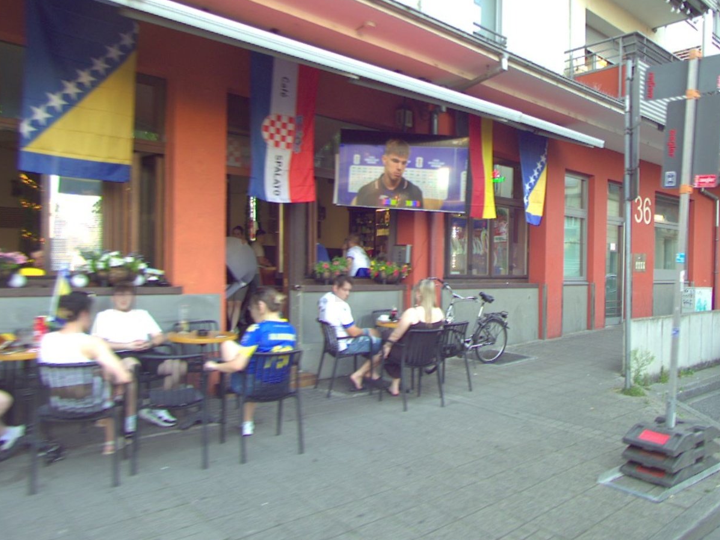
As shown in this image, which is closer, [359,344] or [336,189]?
[359,344]

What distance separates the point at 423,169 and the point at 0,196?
9254 millimetres

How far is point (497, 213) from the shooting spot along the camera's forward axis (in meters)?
10.6

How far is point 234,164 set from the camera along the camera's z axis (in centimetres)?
759

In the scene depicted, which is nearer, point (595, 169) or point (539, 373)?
point (539, 373)

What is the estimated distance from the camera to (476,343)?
26.9ft

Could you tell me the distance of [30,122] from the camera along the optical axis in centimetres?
525

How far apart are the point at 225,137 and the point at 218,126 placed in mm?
132

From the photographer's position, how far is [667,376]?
26.6ft

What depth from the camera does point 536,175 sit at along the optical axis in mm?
9631

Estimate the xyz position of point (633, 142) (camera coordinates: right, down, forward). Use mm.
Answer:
(3228, -1455, 6805)

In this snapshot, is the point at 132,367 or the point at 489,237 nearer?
the point at 132,367

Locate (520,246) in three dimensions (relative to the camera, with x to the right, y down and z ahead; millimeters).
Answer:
(2983, -418, 10854)

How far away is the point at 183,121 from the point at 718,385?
783cm

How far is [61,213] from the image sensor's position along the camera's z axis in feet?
19.8

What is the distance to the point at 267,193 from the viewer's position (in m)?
6.73

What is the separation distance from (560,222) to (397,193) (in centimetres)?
421

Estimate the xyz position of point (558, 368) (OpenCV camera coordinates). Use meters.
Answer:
(2.69, 1.28, 7.84)

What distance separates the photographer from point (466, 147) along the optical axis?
852 cm

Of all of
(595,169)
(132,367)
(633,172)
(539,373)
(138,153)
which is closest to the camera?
(132,367)

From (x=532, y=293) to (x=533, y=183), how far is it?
1.93 m

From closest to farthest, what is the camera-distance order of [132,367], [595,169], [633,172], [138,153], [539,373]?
[132,367], [138,153], [633,172], [539,373], [595,169]

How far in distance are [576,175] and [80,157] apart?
9.16 meters
